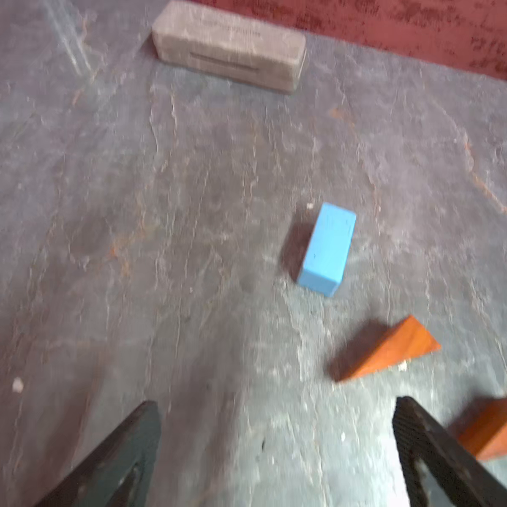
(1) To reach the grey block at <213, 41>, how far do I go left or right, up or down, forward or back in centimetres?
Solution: left: 6.6 centimetres, up: 13.7 centimetres and forward: 29.4 centimetres
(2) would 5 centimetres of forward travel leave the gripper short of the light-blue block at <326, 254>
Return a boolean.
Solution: true
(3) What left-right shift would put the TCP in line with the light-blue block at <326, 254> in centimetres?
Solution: right: 3.5 centimetres
